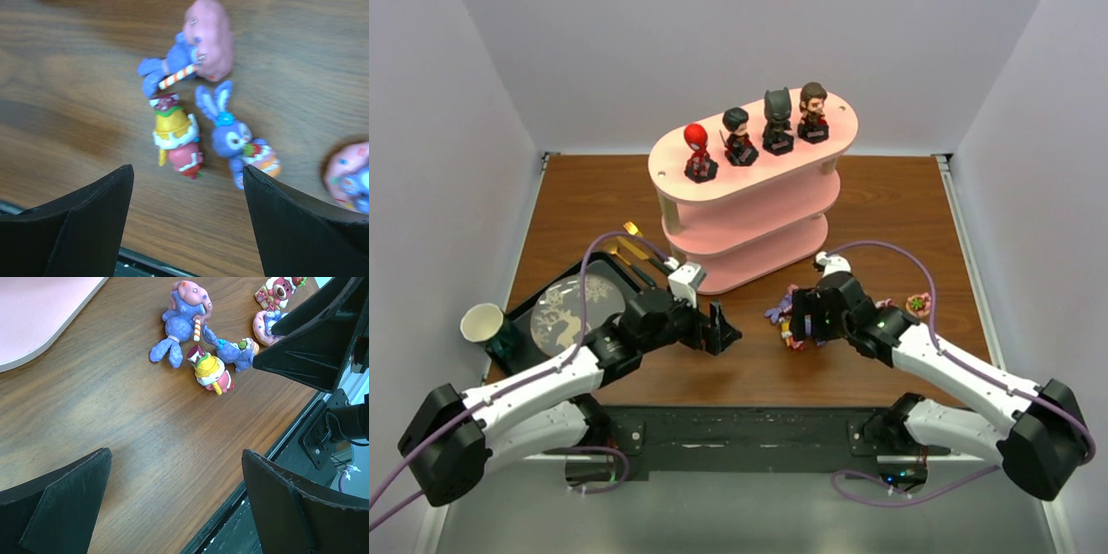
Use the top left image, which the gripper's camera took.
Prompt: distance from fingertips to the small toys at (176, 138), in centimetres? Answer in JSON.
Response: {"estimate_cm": 4.6}

